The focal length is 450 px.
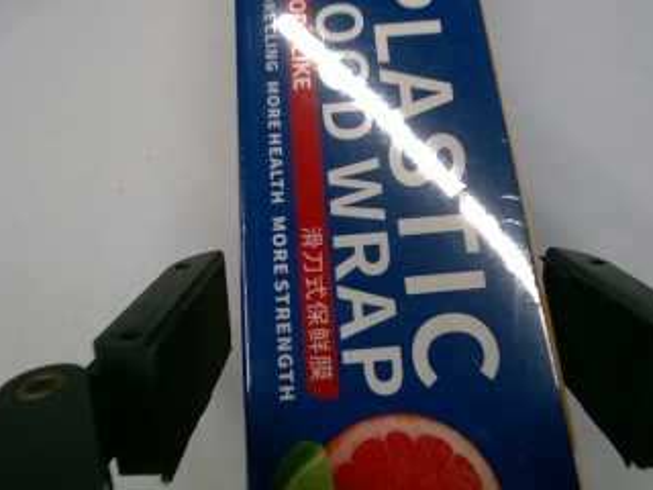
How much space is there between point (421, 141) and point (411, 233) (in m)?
0.020

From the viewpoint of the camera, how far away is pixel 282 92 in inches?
3.69

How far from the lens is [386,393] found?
0.077 metres

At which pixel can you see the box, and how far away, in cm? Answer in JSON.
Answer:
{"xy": [394, 266], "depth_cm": 8.3}

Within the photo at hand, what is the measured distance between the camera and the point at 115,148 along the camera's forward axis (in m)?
0.150

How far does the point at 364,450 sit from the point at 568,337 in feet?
0.137

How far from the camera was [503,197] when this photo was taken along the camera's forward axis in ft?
0.280

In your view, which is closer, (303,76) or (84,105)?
(303,76)

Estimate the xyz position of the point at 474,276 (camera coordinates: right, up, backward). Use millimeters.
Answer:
(28, -6, -82)

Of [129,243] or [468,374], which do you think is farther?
[129,243]

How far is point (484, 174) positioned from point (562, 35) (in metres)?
0.104

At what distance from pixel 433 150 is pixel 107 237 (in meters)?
0.107

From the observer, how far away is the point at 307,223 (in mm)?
86

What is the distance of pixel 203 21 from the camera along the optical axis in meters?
0.161

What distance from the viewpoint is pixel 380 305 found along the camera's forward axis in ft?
0.266

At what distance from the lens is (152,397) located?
63 mm

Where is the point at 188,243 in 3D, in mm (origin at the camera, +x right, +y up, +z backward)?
(-43, 0, -140)
